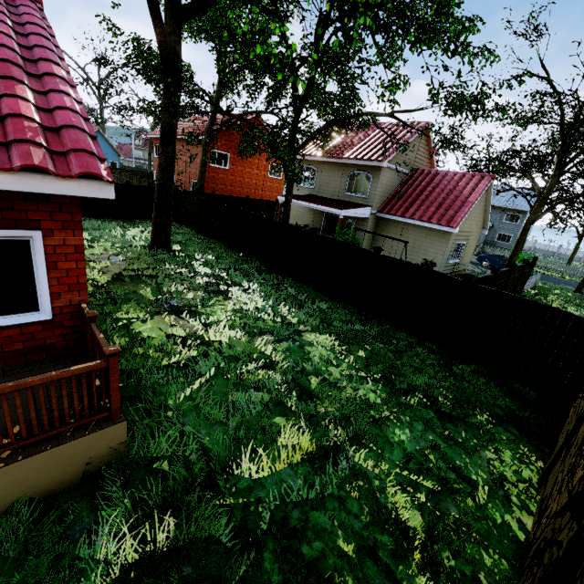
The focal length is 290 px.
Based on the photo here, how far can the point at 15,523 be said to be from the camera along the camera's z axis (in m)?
3.28

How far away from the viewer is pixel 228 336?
303 inches

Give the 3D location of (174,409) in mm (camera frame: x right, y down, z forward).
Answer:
(-1975, 1975, 4918)

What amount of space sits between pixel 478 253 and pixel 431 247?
72.9 ft

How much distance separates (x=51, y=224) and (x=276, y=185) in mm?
31286

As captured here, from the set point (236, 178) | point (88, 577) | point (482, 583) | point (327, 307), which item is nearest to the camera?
point (88, 577)

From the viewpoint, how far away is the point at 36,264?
14.1ft

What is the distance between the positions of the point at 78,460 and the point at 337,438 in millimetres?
3736

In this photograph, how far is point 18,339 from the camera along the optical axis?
4469 mm

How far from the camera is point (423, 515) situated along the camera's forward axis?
13.8 feet

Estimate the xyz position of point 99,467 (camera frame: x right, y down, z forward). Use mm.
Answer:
(-2595, 2362, 3926)

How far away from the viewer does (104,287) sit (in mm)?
9445

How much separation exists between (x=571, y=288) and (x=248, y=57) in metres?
29.6

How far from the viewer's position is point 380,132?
20938mm

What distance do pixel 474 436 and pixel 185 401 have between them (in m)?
5.73

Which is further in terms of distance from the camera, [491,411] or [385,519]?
[491,411]

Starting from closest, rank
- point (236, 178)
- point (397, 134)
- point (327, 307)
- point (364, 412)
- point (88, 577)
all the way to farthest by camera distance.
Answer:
point (88, 577) → point (364, 412) → point (327, 307) → point (397, 134) → point (236, 178)

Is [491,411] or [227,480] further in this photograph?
[491,411]

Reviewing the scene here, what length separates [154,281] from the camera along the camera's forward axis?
34.5 ft

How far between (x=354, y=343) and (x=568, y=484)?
511 centimetres

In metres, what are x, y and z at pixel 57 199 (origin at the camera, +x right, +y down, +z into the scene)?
(-3.36, -1.33, 4.18)

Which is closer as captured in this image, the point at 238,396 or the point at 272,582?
the point at 272,582

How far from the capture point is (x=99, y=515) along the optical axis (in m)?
3.54
